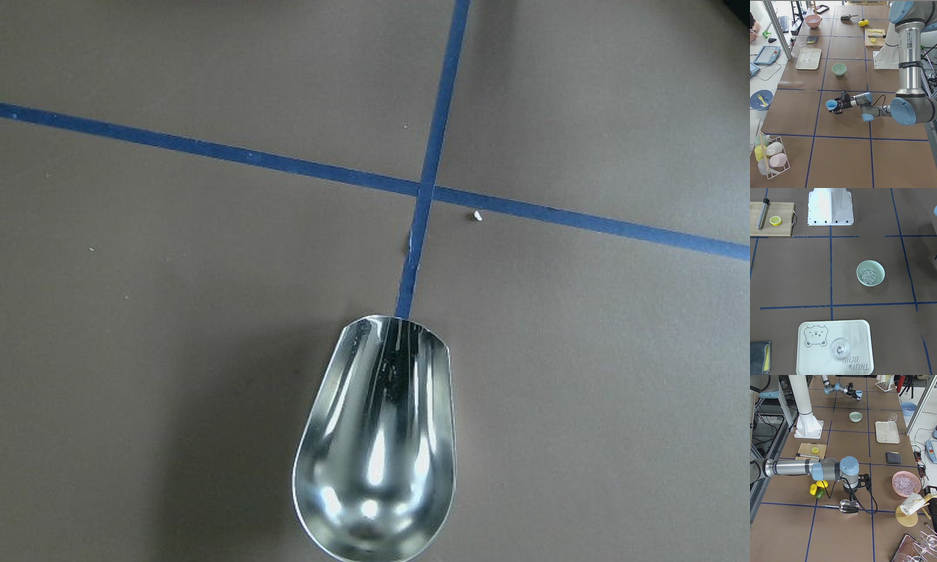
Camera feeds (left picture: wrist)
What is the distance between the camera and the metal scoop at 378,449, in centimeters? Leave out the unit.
34.1
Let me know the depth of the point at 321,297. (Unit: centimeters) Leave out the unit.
36.8
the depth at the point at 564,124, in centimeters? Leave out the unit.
37.6
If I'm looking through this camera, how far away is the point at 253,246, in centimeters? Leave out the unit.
36.8
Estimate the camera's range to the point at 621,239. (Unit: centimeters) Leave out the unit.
37.3
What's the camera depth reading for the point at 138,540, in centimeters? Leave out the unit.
35.7
